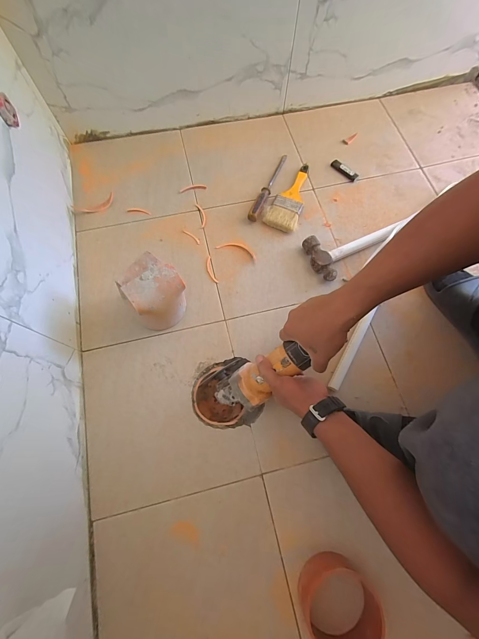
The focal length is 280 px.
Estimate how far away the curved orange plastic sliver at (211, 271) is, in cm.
63.4
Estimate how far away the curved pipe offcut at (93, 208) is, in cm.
67.5
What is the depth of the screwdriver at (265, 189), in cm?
70.7
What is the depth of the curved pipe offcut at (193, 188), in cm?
71.9
